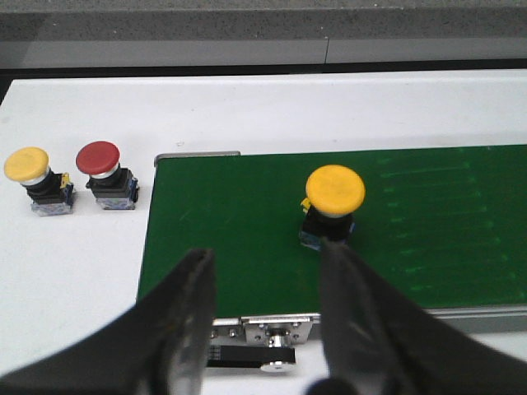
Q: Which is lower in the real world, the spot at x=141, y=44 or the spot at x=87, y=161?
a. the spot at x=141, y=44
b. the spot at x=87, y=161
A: a. the spot at x=141, y=44
